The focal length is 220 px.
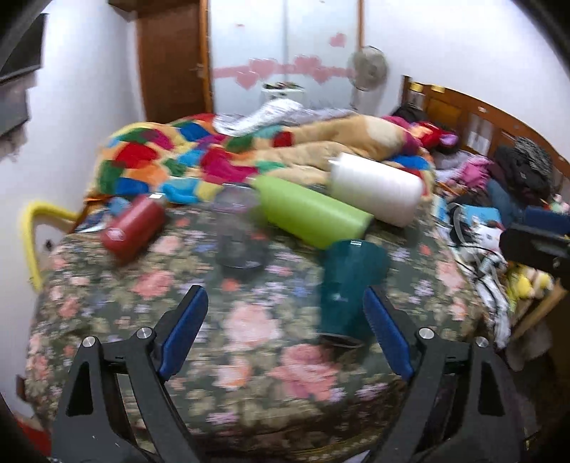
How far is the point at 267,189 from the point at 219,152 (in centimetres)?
42.2

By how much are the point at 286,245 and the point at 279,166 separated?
1.363 feet

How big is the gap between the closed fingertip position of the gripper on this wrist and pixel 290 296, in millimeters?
110

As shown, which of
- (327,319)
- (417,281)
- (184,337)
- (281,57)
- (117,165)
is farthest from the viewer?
(281,57)

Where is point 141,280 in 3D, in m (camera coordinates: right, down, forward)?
(-0.195, 0.069, 0.242)

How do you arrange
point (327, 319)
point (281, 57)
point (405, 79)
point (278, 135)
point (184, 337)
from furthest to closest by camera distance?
point (281, 57), point (405, 79), point (278, 135), point (327, 319), point (184, 337)

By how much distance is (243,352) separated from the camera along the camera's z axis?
18.7 cm

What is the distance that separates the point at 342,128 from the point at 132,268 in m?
0.708

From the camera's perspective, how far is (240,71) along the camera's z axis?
5.280 feet

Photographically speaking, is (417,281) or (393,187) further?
(393,187)

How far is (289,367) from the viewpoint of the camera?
0.578ft

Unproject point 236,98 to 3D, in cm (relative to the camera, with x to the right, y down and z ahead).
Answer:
(-47.4, -123.8, 177.1)

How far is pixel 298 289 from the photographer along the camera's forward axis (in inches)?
9.47

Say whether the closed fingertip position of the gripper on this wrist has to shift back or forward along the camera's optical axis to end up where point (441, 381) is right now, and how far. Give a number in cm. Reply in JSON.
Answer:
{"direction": "back", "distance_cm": 8.6}

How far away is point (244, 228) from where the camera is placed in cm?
23.0

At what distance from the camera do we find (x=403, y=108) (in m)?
1.155

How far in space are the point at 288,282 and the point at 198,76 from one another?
2703mm

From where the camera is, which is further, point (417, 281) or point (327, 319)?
point (417, 281)

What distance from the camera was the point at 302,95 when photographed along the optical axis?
158.0 centimetres

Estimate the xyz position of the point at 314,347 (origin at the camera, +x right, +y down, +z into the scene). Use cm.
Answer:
(2.8, 11.5, 19.1)

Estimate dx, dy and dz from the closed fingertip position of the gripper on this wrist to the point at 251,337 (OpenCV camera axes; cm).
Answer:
(-3.5, 7.3, 6.8)

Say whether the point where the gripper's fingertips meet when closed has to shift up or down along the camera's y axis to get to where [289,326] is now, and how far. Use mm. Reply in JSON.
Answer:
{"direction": "down", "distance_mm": 64}

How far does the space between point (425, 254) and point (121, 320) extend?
1.374 ft

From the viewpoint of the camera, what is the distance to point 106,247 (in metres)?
0.223

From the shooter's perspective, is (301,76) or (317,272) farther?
(301,76)

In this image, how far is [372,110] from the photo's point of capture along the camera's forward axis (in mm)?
1810

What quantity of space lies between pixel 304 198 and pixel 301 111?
27.68 inches
